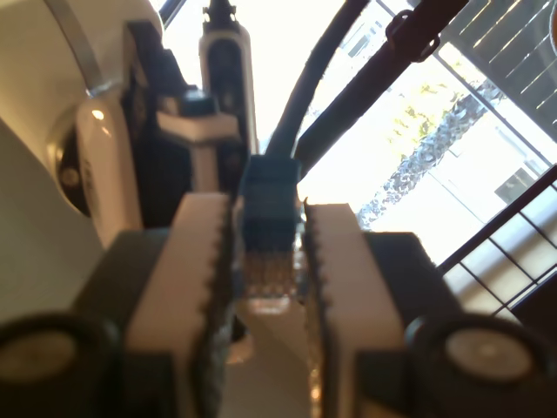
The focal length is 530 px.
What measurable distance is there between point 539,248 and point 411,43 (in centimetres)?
101.5

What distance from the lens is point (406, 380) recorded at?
0.227 ft

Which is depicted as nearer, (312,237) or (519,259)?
(312,237)

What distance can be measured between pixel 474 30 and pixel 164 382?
120.93 inches

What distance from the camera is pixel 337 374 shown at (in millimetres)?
70

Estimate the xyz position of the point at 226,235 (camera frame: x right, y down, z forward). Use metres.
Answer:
(-0.010, 0.005, 0.105)

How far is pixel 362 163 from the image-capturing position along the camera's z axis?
303.8 centimetres

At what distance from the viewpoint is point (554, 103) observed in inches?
107.80

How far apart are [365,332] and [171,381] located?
1.10 inches

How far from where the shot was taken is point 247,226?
0.389 ft

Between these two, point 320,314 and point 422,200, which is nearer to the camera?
point 320,314

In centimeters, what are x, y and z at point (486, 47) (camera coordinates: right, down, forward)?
(109.8, -86.3, 280.1)

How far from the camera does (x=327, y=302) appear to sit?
83 millimetres

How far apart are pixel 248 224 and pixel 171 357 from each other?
0.05 metres

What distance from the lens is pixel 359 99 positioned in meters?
2.46

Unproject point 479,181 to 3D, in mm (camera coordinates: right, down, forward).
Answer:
(1133, -172, 2970)

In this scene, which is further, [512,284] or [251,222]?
[512,284]

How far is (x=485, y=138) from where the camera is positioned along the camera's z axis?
2.96m

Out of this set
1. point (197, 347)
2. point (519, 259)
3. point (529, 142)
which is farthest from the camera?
point (529, 142)

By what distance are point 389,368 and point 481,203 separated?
3095 mm

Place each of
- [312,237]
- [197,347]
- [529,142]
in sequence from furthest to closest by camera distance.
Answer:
[529,142]
[312,237]
[197,347]

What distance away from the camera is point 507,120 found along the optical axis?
289.1cm

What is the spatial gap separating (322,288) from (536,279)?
94.22 inches
